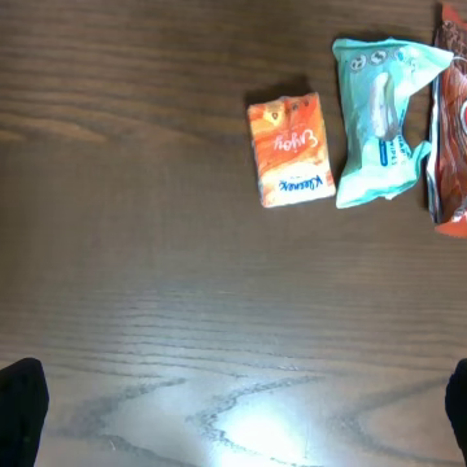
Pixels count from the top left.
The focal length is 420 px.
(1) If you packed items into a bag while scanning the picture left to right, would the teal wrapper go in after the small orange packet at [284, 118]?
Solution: yes
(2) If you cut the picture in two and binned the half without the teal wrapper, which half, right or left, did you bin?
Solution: left
